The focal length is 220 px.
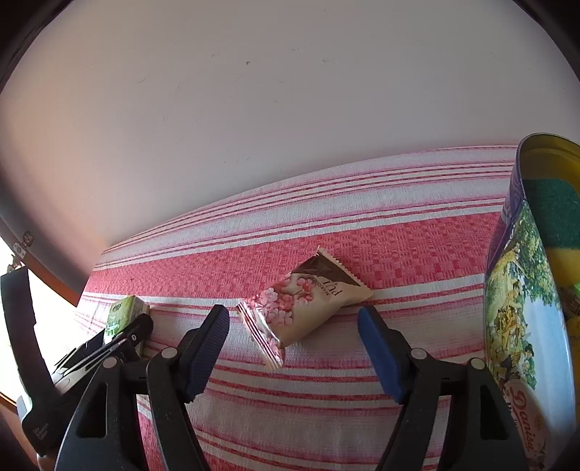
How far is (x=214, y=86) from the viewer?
0.151 meters

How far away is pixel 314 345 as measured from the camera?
10.4 centimetres

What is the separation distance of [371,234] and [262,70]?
15.9 centimetres

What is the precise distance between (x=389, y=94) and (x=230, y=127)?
0.492ft

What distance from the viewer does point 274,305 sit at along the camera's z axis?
0.104 metres

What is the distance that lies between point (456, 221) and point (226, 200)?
21.1 centimetres

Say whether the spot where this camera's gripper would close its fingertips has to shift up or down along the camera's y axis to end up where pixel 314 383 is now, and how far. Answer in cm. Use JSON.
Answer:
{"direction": "down", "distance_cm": 2.7}

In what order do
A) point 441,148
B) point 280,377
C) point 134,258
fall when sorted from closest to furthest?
1. point 280,377
2. point 441,148
3. point 134,258

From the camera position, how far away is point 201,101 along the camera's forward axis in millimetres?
163

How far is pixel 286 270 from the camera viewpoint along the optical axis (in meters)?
0.140

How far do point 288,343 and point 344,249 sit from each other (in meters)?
0.066

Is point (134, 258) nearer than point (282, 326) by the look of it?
No

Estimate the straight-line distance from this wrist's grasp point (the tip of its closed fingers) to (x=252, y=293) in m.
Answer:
0.029

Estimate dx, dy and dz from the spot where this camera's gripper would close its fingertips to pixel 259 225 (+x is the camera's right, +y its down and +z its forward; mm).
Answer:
(-27, -56, 49)

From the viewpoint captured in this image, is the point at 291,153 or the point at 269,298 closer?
the point at 269,298

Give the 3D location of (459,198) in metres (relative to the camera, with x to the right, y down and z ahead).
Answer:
(0.119, -0.037, 0.124)

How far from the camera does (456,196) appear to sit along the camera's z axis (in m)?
0.125

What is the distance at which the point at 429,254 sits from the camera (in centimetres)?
11.0

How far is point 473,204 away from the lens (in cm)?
11.5

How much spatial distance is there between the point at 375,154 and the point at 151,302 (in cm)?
25.3

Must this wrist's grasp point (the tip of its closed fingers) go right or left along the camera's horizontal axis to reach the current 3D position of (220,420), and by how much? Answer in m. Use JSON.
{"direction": "left", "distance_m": 0.039}

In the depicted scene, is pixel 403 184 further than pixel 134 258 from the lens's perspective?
No

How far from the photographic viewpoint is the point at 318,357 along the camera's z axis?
0.099 m

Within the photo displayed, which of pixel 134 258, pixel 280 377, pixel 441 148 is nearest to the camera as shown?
pixel 280 377

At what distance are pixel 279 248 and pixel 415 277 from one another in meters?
0.090

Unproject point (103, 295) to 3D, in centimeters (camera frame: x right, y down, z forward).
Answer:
(-25.9, 6.3, 22.1)

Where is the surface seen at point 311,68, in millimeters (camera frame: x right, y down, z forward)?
(16, -148, 138)
